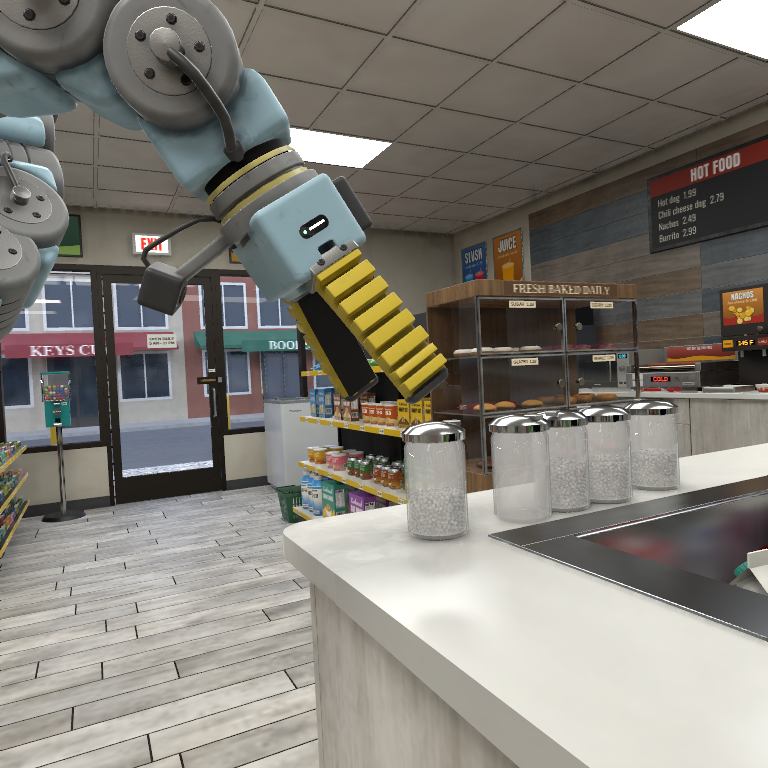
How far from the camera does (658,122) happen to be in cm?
399.5

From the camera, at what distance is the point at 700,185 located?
162.72 inches

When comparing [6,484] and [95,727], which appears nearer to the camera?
[95,727]

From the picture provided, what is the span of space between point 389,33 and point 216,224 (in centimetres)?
340.0

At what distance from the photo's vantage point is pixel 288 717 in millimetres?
1869

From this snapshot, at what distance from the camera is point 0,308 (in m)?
0.525

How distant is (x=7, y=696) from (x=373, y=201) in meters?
4.631

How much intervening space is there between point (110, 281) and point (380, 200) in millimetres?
2597

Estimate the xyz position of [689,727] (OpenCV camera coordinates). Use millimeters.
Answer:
(162, 182, 307)

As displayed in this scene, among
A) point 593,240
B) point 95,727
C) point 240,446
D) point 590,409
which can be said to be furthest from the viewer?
point 240,446

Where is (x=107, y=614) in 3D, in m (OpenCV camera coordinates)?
(-1.330, 1.109, 2.785)

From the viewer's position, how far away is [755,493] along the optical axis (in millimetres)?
809

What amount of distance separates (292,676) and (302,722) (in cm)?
29.5

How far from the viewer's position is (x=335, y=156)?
4.302m

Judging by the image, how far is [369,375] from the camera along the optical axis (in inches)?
16.90

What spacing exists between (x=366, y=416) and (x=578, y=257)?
9.602ft

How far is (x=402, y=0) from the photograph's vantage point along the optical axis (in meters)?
2.543

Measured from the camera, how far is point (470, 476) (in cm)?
221.9

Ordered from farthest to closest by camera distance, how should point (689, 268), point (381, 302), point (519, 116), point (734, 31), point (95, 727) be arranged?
point (689, 268) > point (519, 116) > point (734, 31) > point (95, 727) > point (381, 302)

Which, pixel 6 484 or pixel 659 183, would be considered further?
pixel 659 183

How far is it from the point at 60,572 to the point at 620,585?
3768mm

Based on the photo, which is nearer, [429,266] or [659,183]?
[659,183]

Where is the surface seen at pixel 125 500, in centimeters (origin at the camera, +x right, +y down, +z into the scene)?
(-237.9, 107.2, 532.8)
